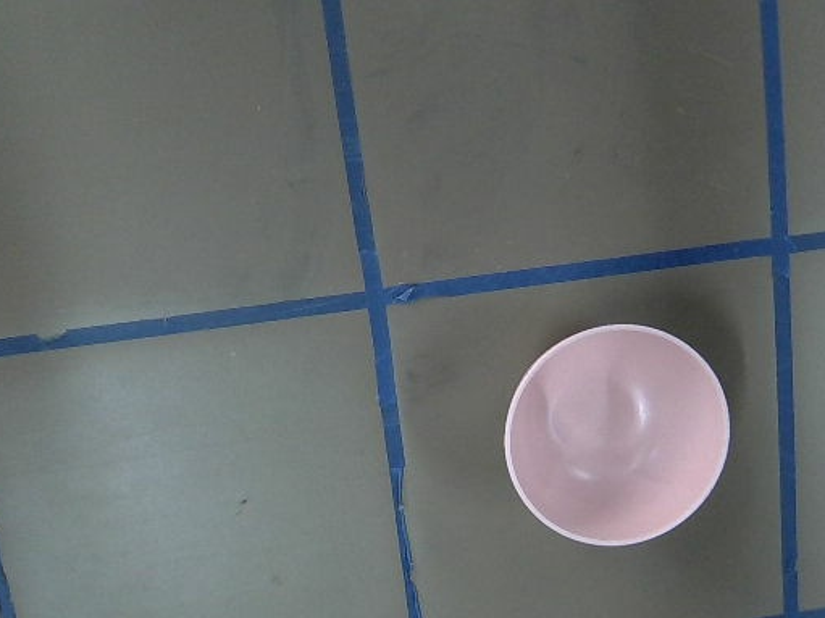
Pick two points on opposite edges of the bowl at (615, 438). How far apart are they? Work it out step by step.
Actual size: about 12.0 cm
Opposite edges: (616, 325), (616, 544)
Size in pixels = 544 - 325 = 219 px
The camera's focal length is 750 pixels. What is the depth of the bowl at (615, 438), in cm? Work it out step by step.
Depth = focal length * actual size / size in pixels = 750 * 12.0 / 219 = 41.1 cm
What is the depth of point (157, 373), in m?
0.425
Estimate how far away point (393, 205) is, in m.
0.416
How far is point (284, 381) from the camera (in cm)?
43.0
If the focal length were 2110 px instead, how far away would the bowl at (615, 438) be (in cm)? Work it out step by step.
Depth = focal length * actual size / size in pixels = 2110 * 12.0 / 219 = 115.6 cm
